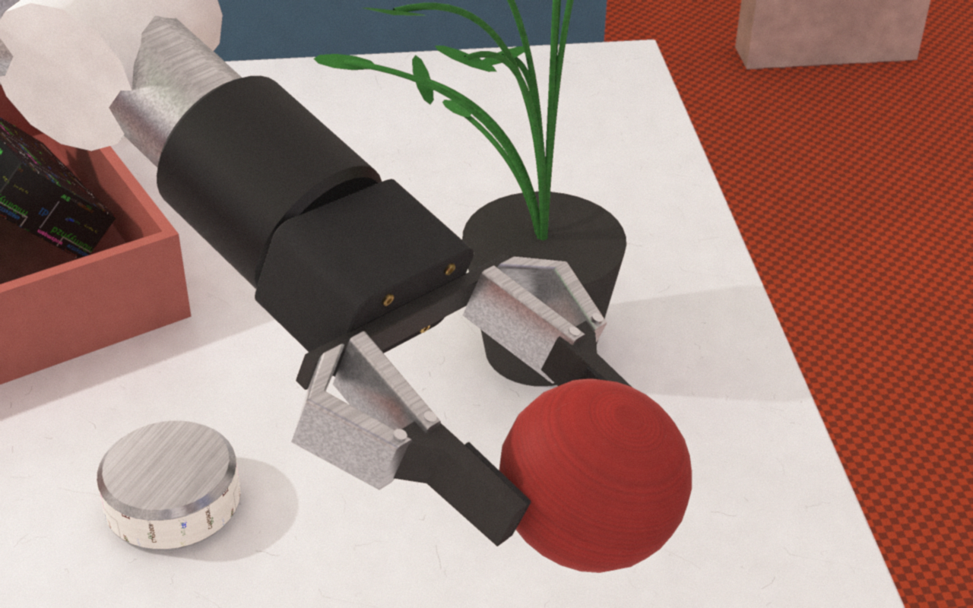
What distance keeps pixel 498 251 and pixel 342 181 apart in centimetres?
42.4

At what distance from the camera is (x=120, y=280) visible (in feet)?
3.289

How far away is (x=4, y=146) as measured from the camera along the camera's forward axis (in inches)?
40.47

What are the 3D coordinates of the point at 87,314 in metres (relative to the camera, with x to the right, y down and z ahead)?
(-0.277, 0.007, 1.003)

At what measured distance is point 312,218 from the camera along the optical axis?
20.82 inches

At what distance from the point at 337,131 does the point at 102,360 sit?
0.333 meters

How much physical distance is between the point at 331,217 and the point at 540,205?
1.397 ft

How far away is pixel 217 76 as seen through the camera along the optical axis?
565mm

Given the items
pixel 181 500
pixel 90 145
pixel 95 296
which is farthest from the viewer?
pixel 95 296

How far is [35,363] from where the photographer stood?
3.288 feet

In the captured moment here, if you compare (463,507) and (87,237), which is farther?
(87,237)

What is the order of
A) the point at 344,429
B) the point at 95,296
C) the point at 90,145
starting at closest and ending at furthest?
1. the point at 344,429
2. the point at 90,145
3. the point at 95,296

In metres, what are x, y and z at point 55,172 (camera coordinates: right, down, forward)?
(-0.320, -0.098, 1.072)

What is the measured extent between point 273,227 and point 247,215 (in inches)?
0.49

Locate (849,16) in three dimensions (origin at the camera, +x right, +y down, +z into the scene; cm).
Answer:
(67.0, -53.1, 266.5)

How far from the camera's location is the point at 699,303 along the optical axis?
107.4 centimetres

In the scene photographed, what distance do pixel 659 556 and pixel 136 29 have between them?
47.6cm

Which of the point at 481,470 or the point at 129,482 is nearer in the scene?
the point at 481,470

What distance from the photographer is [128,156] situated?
121.8 centimetres

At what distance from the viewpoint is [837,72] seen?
106.68 inches

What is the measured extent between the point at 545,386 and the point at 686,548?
0.168 metres

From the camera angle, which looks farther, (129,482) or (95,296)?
(95,296)

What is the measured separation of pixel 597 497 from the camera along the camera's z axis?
1.551 feet
